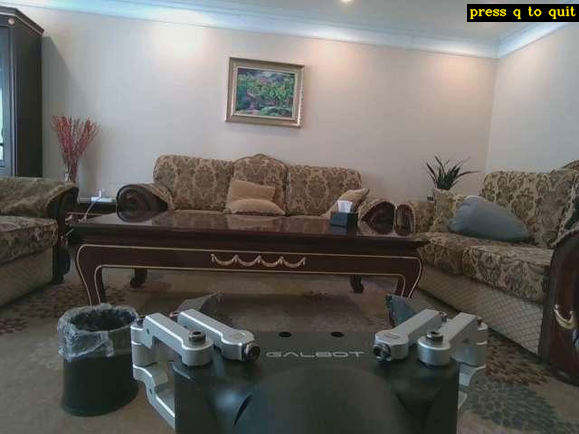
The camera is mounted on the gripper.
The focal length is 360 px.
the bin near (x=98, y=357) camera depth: 3.4 feet.
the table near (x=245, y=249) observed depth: 5.6 feet.
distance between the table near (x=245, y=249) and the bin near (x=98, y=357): 2.6 feet.
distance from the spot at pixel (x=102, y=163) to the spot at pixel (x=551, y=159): 14.3 feet.
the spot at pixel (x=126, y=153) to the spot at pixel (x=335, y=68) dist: 7.8 feet.
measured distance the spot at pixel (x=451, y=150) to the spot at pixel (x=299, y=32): 7.0 feet.
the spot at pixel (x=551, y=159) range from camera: 10.6 feet.
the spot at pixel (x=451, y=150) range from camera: 13.2 feet.
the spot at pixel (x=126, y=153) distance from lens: 11.9 feet.
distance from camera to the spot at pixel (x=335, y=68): 12.5 feet.
